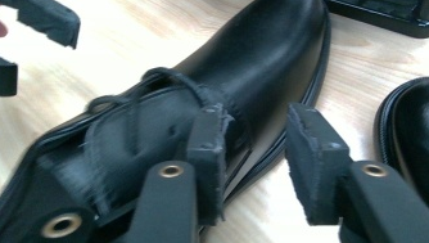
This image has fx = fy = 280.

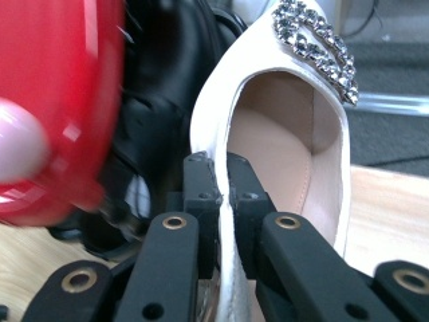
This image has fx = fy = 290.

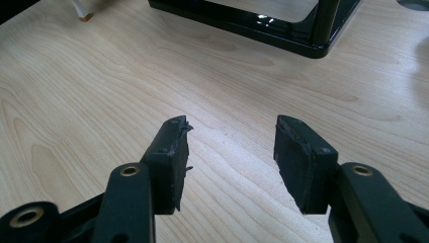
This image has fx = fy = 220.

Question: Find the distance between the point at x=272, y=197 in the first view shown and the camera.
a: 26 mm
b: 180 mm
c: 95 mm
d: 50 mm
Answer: b: 180 mm

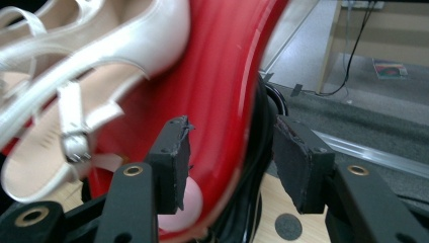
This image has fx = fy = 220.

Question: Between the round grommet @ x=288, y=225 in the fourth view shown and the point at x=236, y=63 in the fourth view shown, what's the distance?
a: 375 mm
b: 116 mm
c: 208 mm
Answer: a: 375 mm

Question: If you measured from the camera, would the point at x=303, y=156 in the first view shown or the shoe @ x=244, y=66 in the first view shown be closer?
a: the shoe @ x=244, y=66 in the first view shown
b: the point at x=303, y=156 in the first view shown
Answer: b: the point at x=303, y=156 in the first view shown

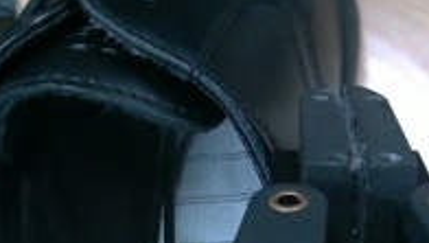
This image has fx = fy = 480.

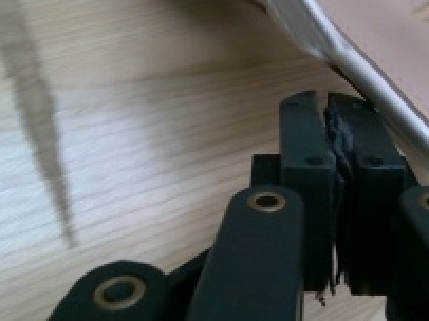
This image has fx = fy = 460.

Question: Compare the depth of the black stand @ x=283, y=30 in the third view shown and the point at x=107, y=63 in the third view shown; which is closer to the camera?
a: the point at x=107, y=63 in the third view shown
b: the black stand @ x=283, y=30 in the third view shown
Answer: b: the black stand @ x=283, y=30 in the third view shown

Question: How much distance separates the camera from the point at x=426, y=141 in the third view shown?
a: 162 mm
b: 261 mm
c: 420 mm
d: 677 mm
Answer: a: 162 mm

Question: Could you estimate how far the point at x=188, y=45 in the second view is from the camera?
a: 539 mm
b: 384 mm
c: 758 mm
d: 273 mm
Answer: d: 273 mm

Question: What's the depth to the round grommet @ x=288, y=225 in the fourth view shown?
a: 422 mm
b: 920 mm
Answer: a: 422 mm

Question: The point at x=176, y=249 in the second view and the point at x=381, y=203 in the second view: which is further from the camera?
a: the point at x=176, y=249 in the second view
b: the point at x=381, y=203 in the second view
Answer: b: the point at x=381, y=203 in the second view

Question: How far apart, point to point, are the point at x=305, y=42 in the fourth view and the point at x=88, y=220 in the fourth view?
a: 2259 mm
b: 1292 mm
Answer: a: 2259 mm

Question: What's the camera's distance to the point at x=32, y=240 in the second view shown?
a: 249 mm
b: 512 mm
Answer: b: 512 mm

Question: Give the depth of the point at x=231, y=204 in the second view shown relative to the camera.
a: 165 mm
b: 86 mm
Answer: b: 86 mm

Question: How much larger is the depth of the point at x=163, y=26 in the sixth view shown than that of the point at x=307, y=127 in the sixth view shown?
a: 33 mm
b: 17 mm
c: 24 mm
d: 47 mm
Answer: d: 47 mm

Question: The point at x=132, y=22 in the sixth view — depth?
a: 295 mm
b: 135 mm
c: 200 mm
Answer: b: 135 mm

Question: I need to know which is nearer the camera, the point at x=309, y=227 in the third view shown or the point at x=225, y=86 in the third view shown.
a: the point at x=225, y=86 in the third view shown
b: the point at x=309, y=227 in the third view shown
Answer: b: the point at x=309, y=227 in the third view shown

